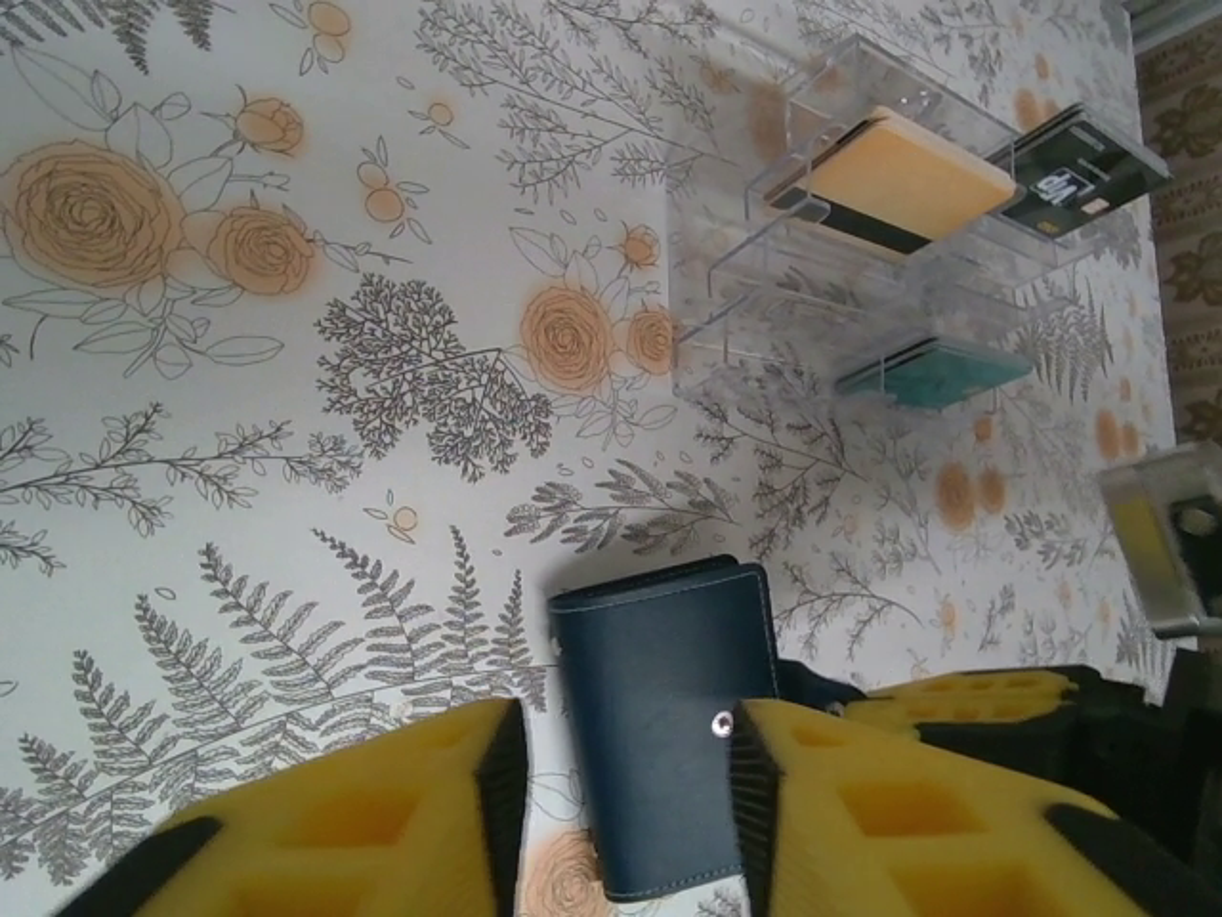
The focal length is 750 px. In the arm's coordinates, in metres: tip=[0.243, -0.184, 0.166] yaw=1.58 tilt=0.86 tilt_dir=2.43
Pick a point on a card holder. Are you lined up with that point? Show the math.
Card holder: pixel (663, 648)
Spot straight below the gripper: (314, 649)
Offset right in the picture: about 0.103 m
Offset up in the picture: about -0.004 m
Picture right, in the arm's axes = (cos(yaw), sin(yaw)) = (cos(1.58), sin(1.58)) = (-0.009, 1.000)
Picture up, in the arm's axes = (-sin(yaw), cos(yaw)) = (-1.000, -0.009)
Move = offset right * picture right + offset up * picture up = 0.103 * (-0.009, 1.000) + (-0.004) * (-1.000, -0.009) = (0.003, 0.103) m
Target = tip + move = (0.243, -0.184) + (0.003, 0.103) = (0.246, -0.081) m
Length of the move = sqrt(0.003^2 + 0.103^2) = 0.103 m
Lined up (within 0.02 m)? 0.103 >= 0.02, so no
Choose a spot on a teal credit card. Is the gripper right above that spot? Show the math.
Teal credit card: pixel (940, 373)
Spot straight below the gripper: (314, 649)
Offset right in the picture: about 0.271 m
Offset up in the picture: about 0.114 m
Picture right, in the arm's axes = (cos(yaw), sin(yaw)) = (cos(1.58), sin(1.58)) = (-0.009, 1.000)
Picture up, in the arm's axes = (-sin(yaw), cos(yaw)) = (-1.000, -0.009)
Move = offset right * picture right + offset up * picture up = 0.271 * (-0.009, 1.000) + 0.114 * (-1.000, -0.009) = (-0.116, 0.270) m
Target = tip + move = (0.243, -0.184) + (-0.116, 0.270) = (0.127, 0.086) m
Length of the move = sqrt((-0.116)^2 + 0.270^2) = 0.294 m
Lined up (within 0.02 m)? 0.294 >= 0.02, so no
